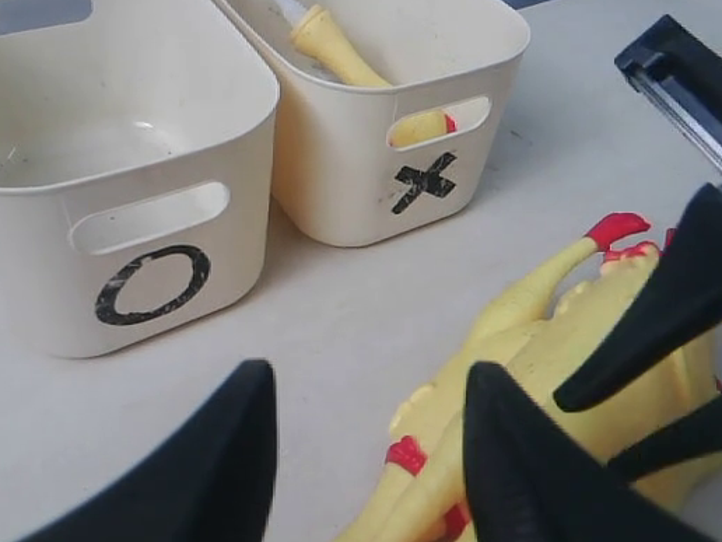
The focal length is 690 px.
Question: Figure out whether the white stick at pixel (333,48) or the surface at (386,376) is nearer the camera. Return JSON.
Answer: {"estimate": "surface at (386,376)"}

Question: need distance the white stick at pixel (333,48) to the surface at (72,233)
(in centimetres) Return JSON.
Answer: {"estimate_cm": 26.7}

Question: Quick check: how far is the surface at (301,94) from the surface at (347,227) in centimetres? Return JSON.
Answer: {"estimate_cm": 10.8}

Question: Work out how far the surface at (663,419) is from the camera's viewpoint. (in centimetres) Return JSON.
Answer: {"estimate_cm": 26.7}

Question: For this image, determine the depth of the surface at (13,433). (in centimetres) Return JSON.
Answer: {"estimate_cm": 38.2}

